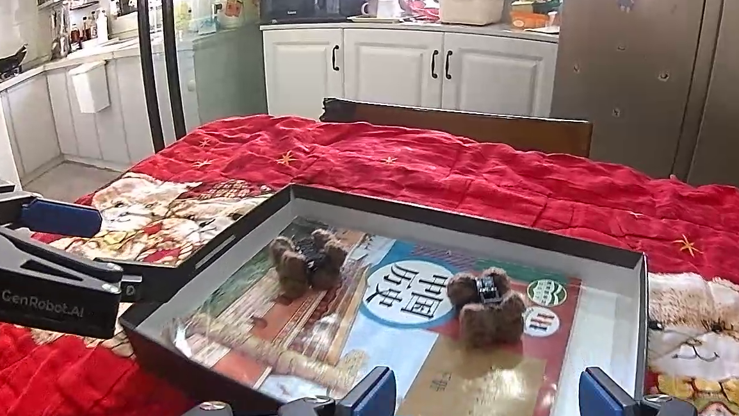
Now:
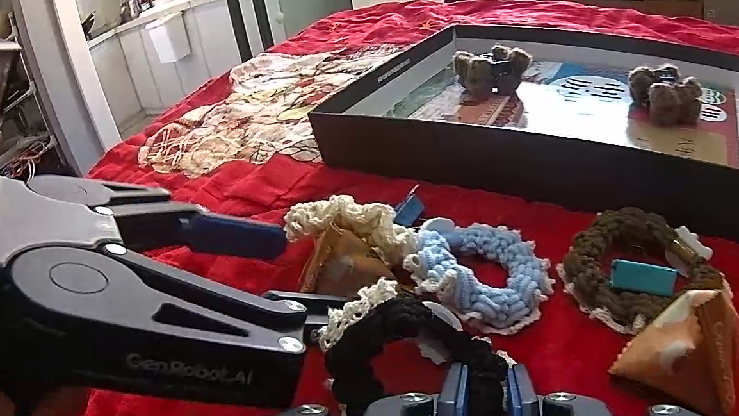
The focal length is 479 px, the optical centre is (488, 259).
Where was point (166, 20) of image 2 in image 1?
[89, 68]
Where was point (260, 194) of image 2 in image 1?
[81, 397]
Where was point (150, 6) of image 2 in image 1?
[79, 47]
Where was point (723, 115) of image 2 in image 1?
[555, 324]
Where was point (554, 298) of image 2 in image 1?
out of view
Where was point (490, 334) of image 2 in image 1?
out of view
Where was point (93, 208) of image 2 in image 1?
out of view
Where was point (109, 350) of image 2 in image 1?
on the gripper
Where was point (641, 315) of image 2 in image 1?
out of view
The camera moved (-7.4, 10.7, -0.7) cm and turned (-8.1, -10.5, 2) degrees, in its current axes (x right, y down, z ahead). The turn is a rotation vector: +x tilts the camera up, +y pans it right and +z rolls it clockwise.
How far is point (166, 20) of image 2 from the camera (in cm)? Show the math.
In image 1: (89, 68)
Lens distortion: too large to triangulate
Estimated depth ≈ 206.6 cm
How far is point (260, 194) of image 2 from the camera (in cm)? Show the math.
In image 1: (81, 397)
Lens distortion: too large to triangulate
Estimated depth ≈ 28.4 cm
